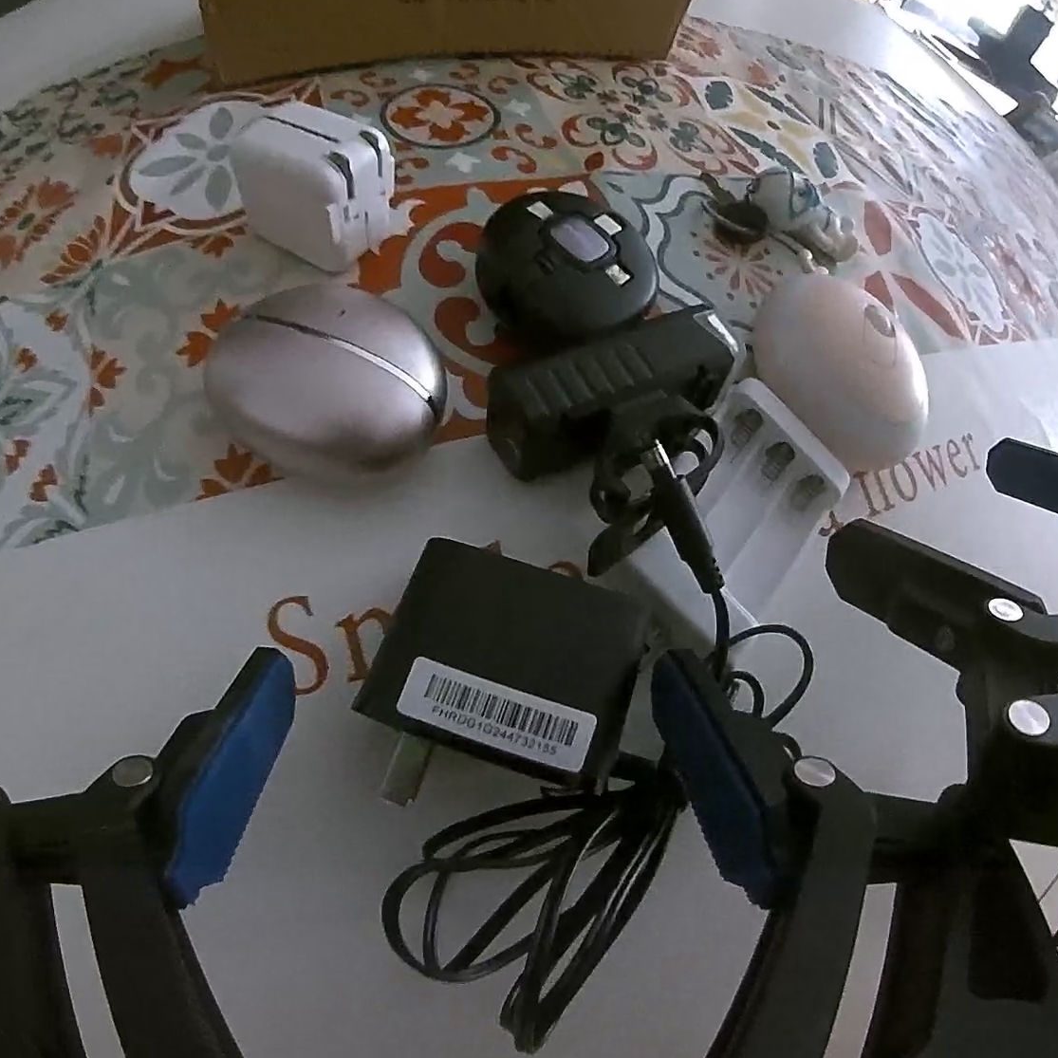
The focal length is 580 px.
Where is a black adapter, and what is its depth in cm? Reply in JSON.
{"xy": [508, 662], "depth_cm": 11.2}
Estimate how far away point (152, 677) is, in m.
0.131
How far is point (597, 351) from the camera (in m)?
0.139
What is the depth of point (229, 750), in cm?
8.0
